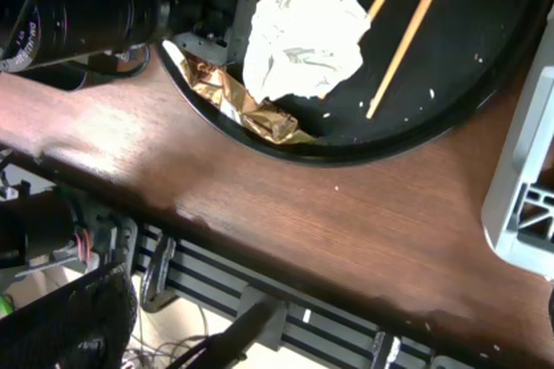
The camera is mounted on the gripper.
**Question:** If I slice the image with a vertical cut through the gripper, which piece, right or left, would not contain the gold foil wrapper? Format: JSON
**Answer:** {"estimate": "right"}

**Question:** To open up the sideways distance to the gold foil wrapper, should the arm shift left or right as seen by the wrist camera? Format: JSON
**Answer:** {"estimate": "right"}

